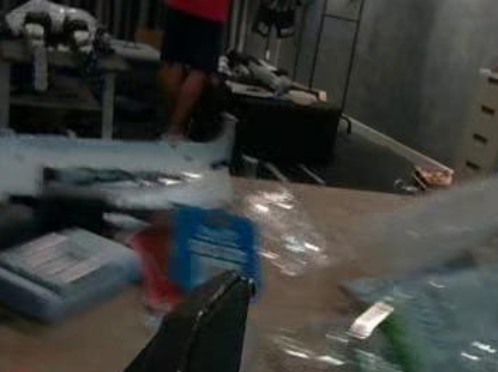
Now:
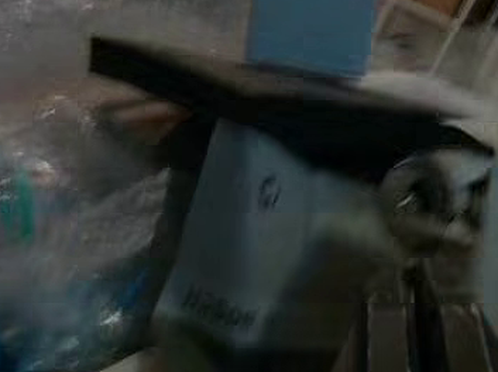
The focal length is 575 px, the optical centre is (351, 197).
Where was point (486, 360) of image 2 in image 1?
on the gripper
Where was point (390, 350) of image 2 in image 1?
on the gripper
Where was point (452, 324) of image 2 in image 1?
on the gripper
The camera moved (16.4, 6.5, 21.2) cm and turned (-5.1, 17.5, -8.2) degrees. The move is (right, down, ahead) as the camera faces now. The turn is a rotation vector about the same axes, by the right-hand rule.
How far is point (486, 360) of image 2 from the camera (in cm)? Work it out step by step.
Same point in image 1: it moves with the camera, so can't triangulate
Depth by eye ≈ 7.8 cm
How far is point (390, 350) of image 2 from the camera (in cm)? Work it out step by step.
Same point in image 1: it moves with the camera, so can't triangulate
Depth by eye ≈ 8.1 cm
